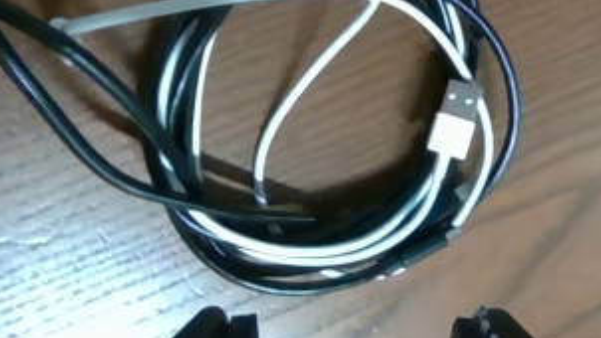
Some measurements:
Are the camera and the point at (160,118) separated by more than 20 inches? Yes or no?
Answer:
No.
How far would I have to move to get from the point at (243,16) to the point at (60,130) in a straight line?
Answer:
Around 2.5 inches.
Next, the distance between the point at (160,118) and the point at (140,84).
Answer:
Around 0.5 inches.
How far is the point at (464,130) from me, looking through this camera?
Answer:
Around 8.6 inches.
